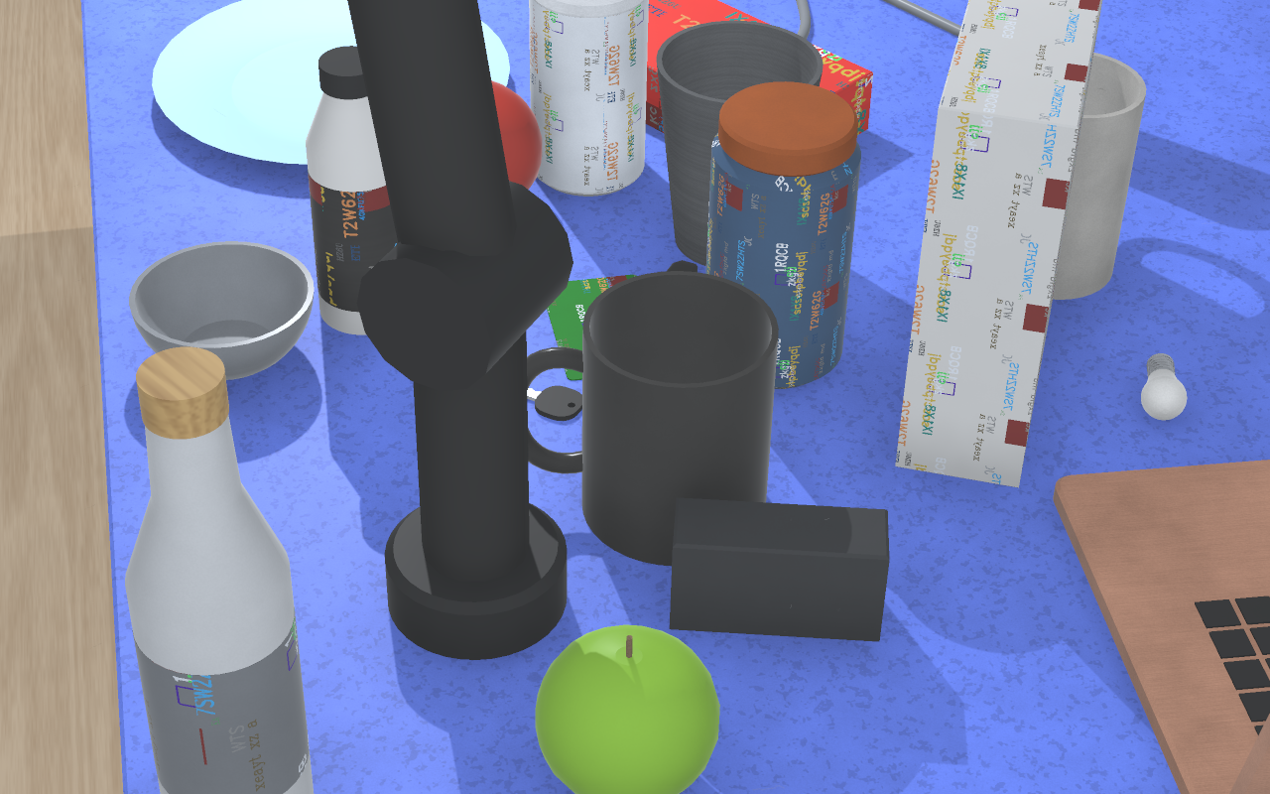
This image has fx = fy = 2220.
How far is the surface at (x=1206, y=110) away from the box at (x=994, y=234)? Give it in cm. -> 42.5 centimeters
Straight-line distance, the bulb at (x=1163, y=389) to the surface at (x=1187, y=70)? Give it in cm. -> 36.3 centimeters
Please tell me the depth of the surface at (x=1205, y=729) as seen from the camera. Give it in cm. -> 93.7 centimeters
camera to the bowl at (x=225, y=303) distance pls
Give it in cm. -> 116.6 centimeters
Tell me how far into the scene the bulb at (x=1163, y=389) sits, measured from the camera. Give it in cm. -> 110.6 centimeters
